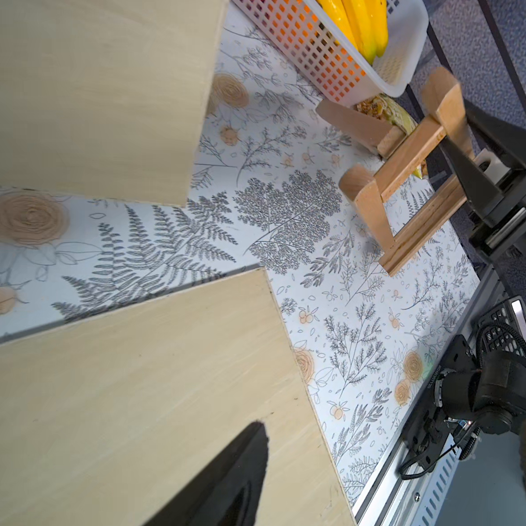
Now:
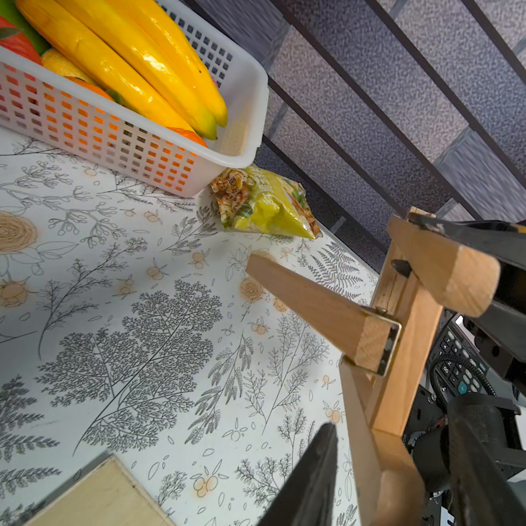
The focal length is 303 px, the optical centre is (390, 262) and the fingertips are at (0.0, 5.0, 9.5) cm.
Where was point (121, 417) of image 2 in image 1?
[270, 247]
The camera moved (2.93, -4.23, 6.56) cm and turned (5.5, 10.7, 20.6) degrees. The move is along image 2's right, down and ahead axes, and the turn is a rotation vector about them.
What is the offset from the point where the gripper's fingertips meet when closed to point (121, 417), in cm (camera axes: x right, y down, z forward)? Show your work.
Match in image 1: (270, 247)
Lens distortion: small
Without the rotation = (270, 247) rotated by (-5.5, -10.7, -20.6) degrees = (207, 334)
Disparity in x = 207 - 121 = 86 px
Pixels from centre = 207 - 390 = -183 px
Depth = (focal length * move right - pixels from centre * move ahead) / disparity = (303 * 2.93 - (-183) * 6.56) / 86 = (887.79 - (-1200.48)) / 86 = 2088.27 / 86 = 24.3 cm
Right of the camera: about -21.6 cm
Down from the camera: about 11.7 cm
Offset = (right, down, depth) - fingertips = (-21.6, 11.7, 24.3) - (0.0, 5.0, 9.5) = (-21.6, 6.7, 14.8) cm
Is that point where the fingertips would close? no
